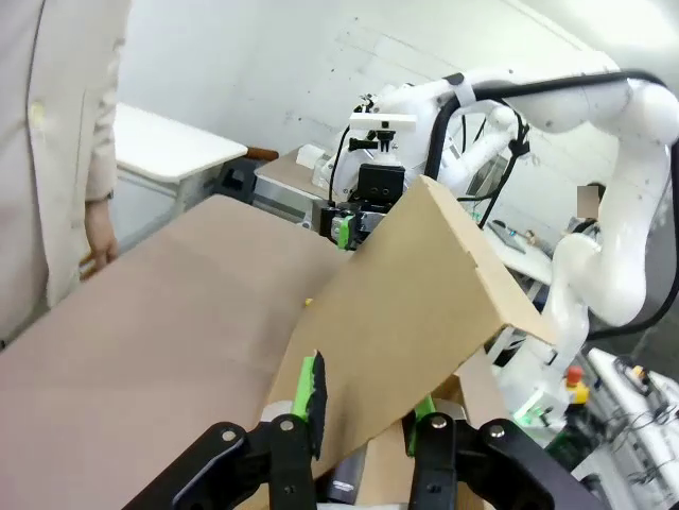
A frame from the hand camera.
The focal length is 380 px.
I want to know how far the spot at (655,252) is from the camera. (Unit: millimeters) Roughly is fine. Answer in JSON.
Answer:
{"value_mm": 2457}
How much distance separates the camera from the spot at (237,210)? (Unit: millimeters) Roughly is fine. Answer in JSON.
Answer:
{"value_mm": 762}
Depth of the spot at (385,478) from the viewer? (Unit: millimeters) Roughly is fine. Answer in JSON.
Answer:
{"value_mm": 333}
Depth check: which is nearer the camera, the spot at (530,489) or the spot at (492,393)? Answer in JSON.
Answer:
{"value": "spot at (530,489)"}
